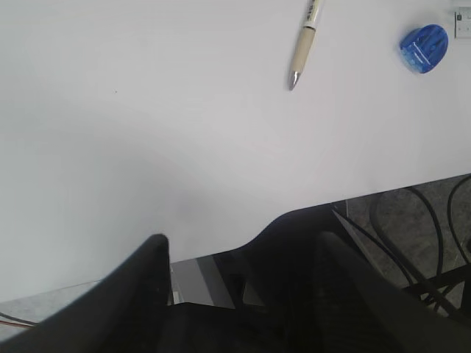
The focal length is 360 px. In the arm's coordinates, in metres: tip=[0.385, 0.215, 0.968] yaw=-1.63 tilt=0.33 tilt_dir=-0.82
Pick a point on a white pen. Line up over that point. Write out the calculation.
White pen: at (307, 32)
Spot straight below the gripper: (186, 172)
Error right in the picture ~ 0.106 m
Error up in the picture ~ 0.120 m
Picture right, in the arm's axes = (cos(yaw), sin(yaw)) = (cos(-1.63), sin(-1.63)) = (-0.059, -0.998)
Picture up, in the arm's axes = (-sin(yaw), cos(yaw)) = (0.998, -0.059)
Move = error right * picture right + error up * picture up = 0.106 * (-0.059, -0.998) + 0.120 * (0.998, -0.059) = (0.114, -0.113) m
Goal = tip + move = (0.385, 0.215) + (0.114, -0.113) = (0.499, 0.102) m
Length of the move = sqrt(0.114**2 + (-0.113)**2) = 0.161 m
Already lined up (within 0.02 m)? 0.161 >= 0.02, so no
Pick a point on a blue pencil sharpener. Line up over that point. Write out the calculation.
Blue pencil sharpener: at (424, 47)
Spot straight below the gripper: (186, 172)
Error right in the picture ~ 0.219 m
Error up in the picture ~ 0.113 m
Picture right, in the arm's axes = (cos(yaw), sin(yaw)) = (cos(-1.63), sin(-1.63)) = (-0.059, -0.998)
Picture up, in the arm's axes = (-sin(yaw), cos(yaw)) = (0.998, -0.059)
Move = error right * picture right + error up * picture up = 0.219 * (-0.059, -0.998) + 0.113 * (0.998, -0.059) = (0.100, -0.225) m
Goal = tip + move = (0.385, 0.215) + (0.100, -0.225) = (0.485, -0.010) m
Length of the move = sqrt(0.100**2 + (-0.225)**2) = 0.246 m
Already lined up (within 0.02 m)? 0.246 >= 0.02, so no
